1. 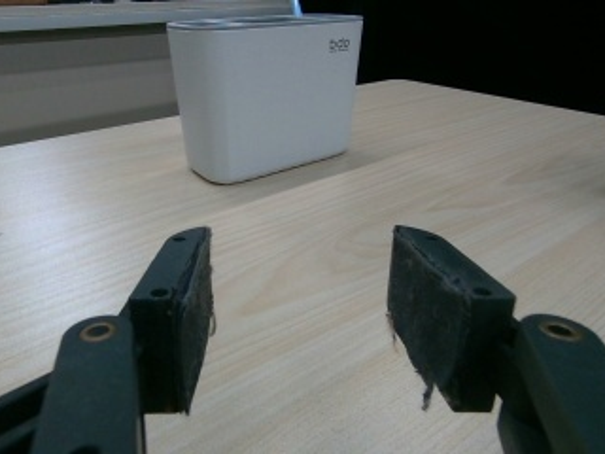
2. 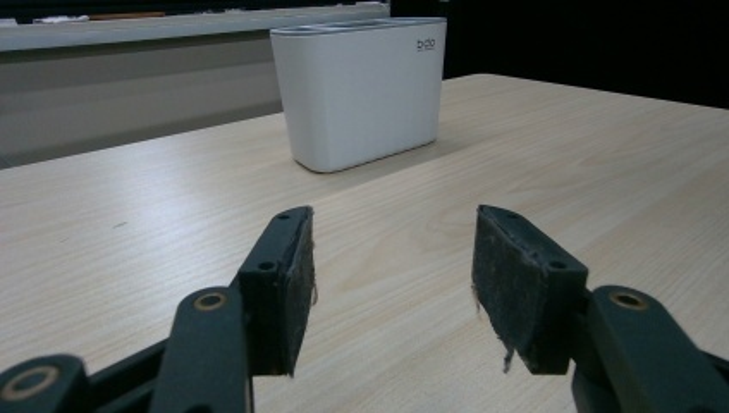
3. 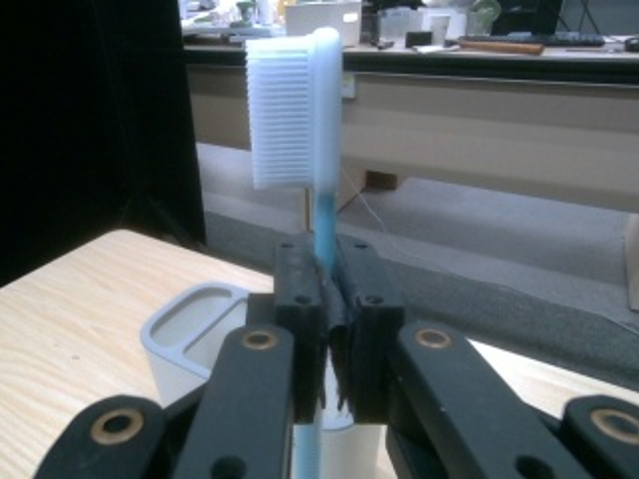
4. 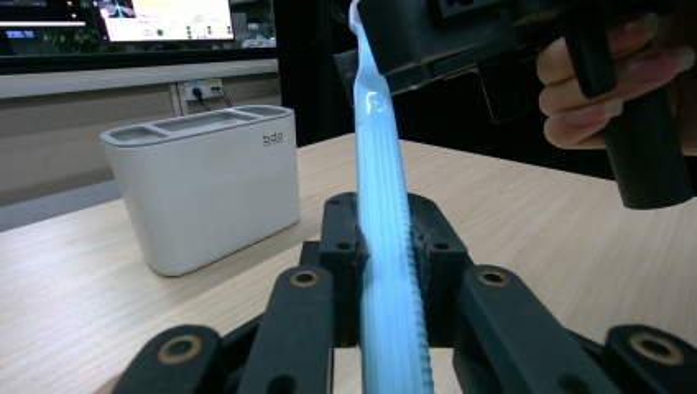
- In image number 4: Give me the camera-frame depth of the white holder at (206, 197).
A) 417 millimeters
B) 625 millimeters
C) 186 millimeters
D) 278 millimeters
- D
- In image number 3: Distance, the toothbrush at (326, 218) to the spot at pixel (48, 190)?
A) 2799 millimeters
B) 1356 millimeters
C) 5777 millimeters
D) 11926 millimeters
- B
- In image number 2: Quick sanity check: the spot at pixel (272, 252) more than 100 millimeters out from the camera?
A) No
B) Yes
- A
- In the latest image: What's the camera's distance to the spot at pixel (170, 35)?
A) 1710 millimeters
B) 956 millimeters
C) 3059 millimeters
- A
